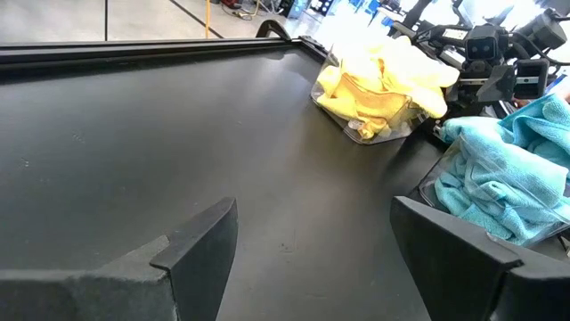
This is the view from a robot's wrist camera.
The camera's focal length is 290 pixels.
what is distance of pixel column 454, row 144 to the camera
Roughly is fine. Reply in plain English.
I'd say 42cm.
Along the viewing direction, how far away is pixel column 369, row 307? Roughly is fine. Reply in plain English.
Roughly 26cm from the viewpoint.
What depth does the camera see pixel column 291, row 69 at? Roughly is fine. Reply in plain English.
Somewhere near 61cm.
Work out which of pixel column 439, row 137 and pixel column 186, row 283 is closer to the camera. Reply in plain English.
That would be pixel column 186, row 283.
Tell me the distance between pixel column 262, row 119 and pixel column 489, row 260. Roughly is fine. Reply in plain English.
Roughly 37cm.
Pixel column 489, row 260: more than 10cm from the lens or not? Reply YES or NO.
NO
